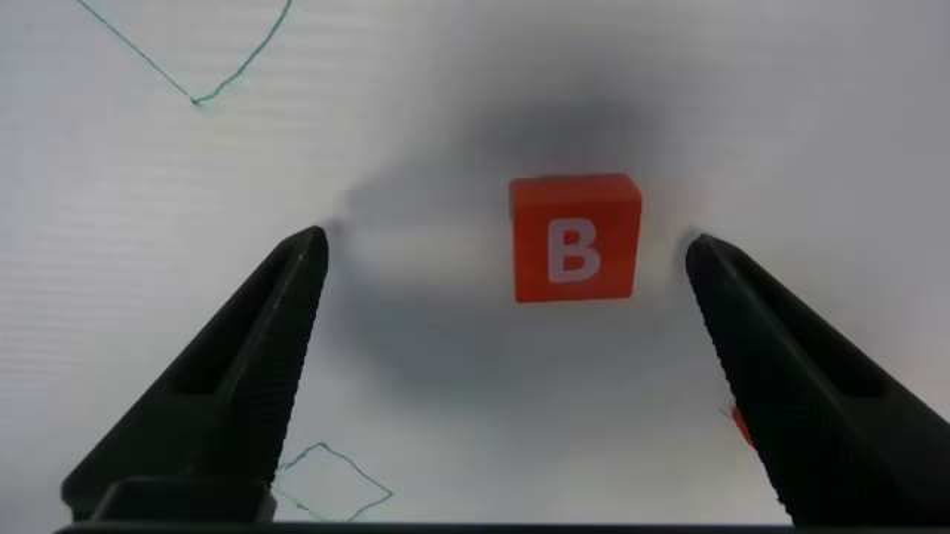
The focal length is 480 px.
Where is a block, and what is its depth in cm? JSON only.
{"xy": [575, 212], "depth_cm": 11.2}
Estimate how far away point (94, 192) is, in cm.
13.1
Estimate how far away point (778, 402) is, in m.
0.088
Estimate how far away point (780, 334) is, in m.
0.088
